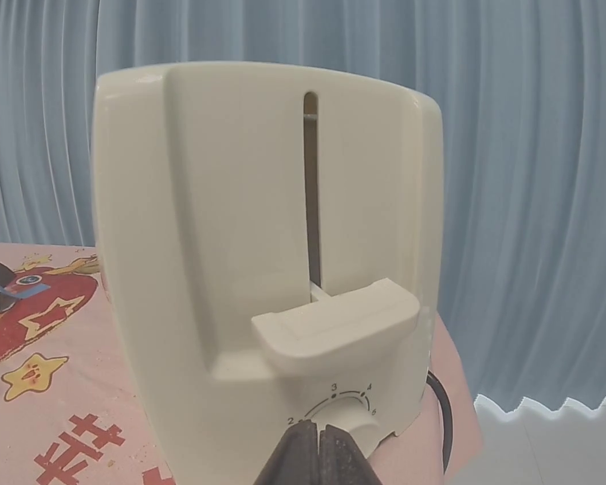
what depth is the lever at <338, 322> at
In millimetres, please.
Looks like 78 millimetres.

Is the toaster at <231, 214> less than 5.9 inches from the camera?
yep

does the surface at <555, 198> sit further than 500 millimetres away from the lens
yep

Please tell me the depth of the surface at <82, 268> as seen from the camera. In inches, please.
Around 16.1 inches.

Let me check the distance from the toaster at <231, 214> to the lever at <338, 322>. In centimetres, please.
Just about 4.0 centimetres.

